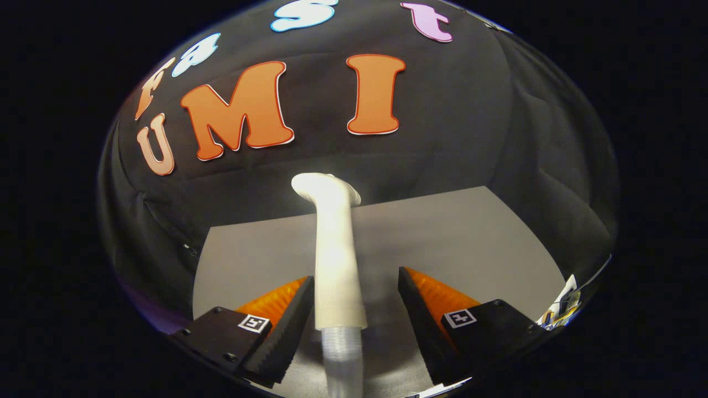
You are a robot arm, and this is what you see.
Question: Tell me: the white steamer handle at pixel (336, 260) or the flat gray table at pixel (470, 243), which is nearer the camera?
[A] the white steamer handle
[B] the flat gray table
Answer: A

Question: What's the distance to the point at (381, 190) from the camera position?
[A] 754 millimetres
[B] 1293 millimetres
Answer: A

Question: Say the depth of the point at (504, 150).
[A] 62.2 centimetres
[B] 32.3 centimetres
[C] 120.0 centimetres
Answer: A

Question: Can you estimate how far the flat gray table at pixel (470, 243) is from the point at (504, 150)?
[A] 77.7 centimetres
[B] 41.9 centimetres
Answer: A

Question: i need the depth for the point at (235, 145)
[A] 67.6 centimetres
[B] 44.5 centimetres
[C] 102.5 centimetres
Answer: B

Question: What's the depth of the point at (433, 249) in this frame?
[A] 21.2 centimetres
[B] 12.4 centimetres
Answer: A

